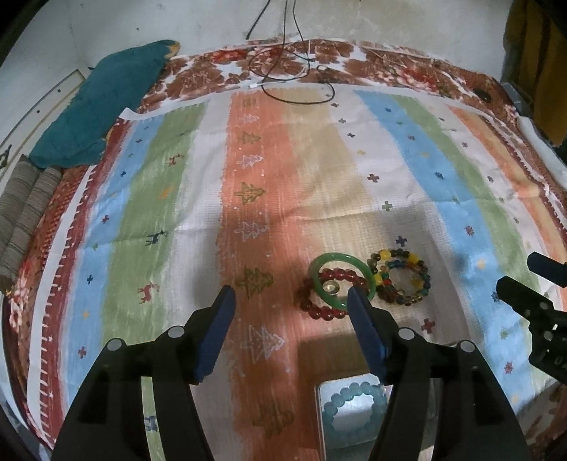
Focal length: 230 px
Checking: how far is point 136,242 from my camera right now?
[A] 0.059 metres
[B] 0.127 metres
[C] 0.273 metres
[C] 0.273 metres
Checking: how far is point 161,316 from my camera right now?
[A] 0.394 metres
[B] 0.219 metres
[B] 0.219 metres
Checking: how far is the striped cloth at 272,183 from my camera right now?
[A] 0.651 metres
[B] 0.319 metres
[B] 0.319 metres
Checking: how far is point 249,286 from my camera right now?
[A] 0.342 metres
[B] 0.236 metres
[B] 0.236 metres
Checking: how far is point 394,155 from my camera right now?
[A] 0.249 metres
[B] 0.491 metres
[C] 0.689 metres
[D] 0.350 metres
[D] 0.350 metres
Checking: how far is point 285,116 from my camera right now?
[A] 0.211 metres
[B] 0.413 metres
[B] 0.413 metres
